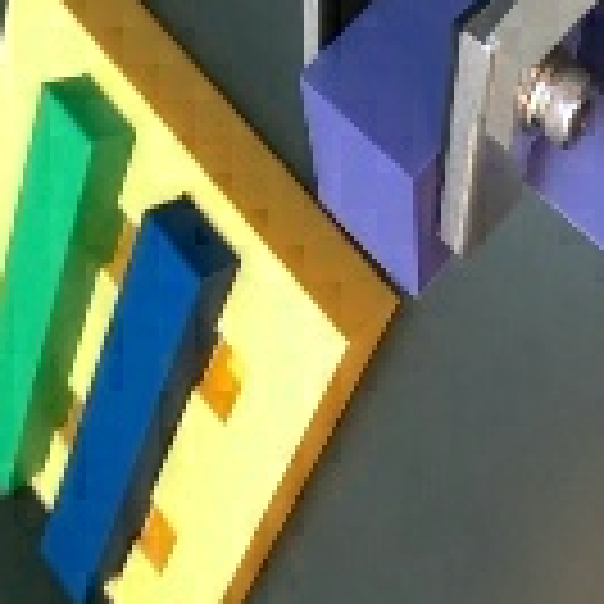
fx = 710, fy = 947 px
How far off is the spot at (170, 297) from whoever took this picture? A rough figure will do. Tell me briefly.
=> Close to 0.32 meters.
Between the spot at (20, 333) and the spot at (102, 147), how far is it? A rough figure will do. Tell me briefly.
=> Estimated: 0.11 meters.
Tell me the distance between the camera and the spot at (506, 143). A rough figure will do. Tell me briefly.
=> Looks like 0.13 meters.
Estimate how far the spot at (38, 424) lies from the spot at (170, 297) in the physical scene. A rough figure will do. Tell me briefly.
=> ~0.15 meters
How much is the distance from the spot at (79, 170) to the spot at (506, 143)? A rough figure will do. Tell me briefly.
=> Best guess: 0.26 meters.
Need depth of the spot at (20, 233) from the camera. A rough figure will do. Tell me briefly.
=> 0.38 meters or so.
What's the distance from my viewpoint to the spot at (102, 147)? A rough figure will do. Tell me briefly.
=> Roughly 0.34 meters from the viewpoint.
